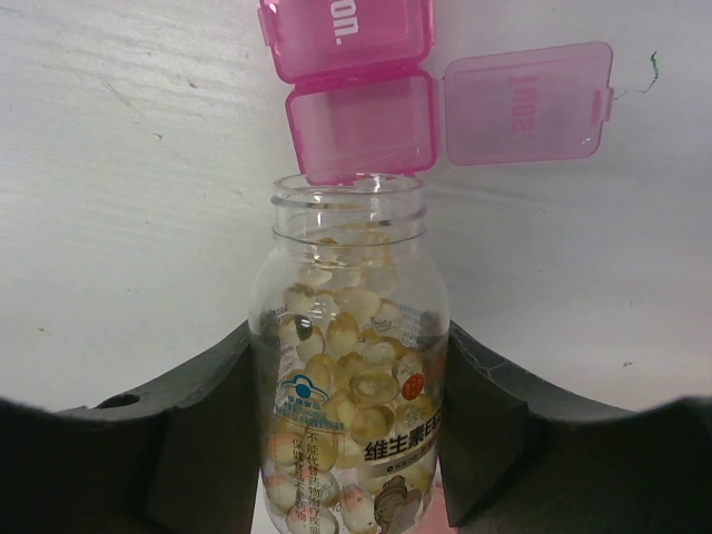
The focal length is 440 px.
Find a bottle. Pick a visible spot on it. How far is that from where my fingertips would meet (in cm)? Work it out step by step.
Where the fingertips would meet: pixel (350, 317), depth ≈ 14.9 cm
Bottle: pixel (349, 314), depth ≈ 9.5 cm
Ahead = object depth − fingertip depth = 9.5 − 14.9 = -5.4 cm
Right of the fingertips ≈ 0.0 cm
Down from the fingertips ≈ -0.7 cm
Straight-line distance = √(ahead² + right² + down²) = √((-5.4)² + 0.0² + (-0.7)²) = 5.4 cm
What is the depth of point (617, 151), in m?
0.14
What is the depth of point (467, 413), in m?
0.09
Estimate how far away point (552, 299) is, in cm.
17.3
